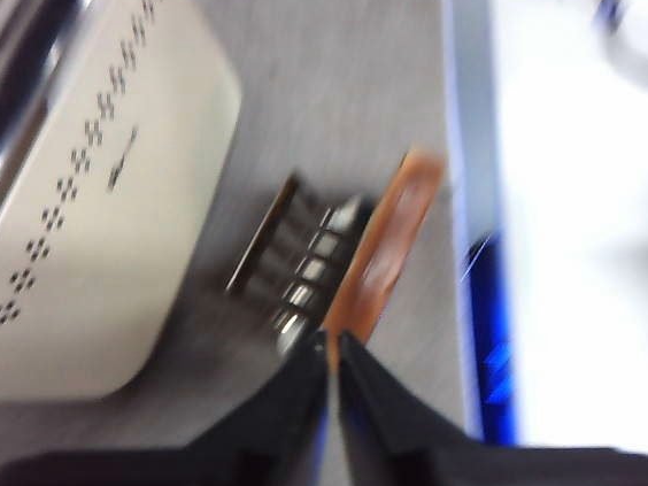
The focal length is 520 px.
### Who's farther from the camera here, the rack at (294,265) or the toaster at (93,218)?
rack

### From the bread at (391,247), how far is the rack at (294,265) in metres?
0.164

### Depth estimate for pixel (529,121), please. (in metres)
0.352

